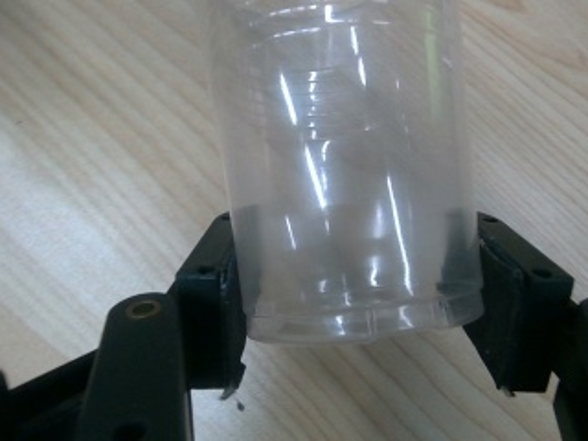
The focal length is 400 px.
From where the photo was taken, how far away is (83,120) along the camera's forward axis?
0.146 metres

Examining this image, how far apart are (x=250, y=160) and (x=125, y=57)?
10.1 cm

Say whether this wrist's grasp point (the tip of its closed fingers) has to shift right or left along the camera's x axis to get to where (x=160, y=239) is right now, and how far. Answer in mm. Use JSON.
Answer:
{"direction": "left", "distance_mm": 61}

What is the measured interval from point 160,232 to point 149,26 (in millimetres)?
77

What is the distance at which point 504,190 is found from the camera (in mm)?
146

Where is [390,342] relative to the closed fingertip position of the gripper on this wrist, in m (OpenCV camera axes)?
(0.019, 0.036, 0.027)

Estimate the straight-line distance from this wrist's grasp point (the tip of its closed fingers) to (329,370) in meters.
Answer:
0.052

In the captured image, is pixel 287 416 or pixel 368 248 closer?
pixel 368 248

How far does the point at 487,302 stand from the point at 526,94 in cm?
10.9

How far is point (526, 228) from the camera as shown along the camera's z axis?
0.144m

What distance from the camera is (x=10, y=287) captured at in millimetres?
139

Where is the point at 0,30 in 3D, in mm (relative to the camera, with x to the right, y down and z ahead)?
(-106, -69, 150)

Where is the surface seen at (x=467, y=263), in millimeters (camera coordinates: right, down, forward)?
(35, 9, 78)

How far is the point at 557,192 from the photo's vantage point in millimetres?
146

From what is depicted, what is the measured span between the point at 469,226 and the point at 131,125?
0.121 m

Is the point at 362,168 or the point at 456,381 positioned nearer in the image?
the point at 362,168

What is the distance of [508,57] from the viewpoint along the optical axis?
0.152 meters

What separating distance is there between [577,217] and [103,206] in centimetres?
17.4

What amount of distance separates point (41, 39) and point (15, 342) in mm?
108

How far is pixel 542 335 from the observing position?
7.0cm

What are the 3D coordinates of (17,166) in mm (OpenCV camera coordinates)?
(-97, -19, 144)

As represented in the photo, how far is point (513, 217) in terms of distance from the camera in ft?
0.474

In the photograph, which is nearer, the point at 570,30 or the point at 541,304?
the point at 541,304

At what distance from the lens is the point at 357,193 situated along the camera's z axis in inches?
2.93

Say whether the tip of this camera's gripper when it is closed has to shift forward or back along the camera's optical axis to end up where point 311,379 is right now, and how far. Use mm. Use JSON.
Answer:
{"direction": "forward", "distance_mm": 25}
